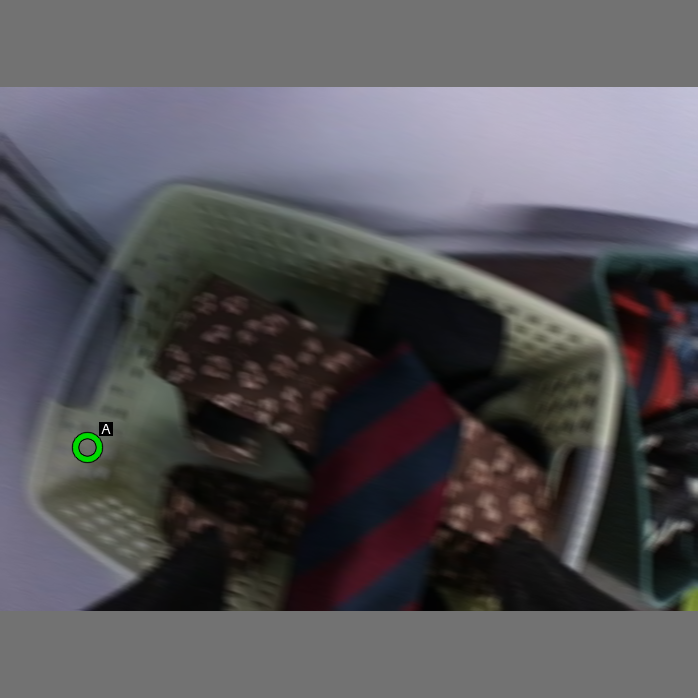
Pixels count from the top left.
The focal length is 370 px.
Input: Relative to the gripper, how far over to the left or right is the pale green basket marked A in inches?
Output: Probably 6.7 inches left.
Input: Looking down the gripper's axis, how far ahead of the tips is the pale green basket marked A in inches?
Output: 3.0 inches along the approach axis.
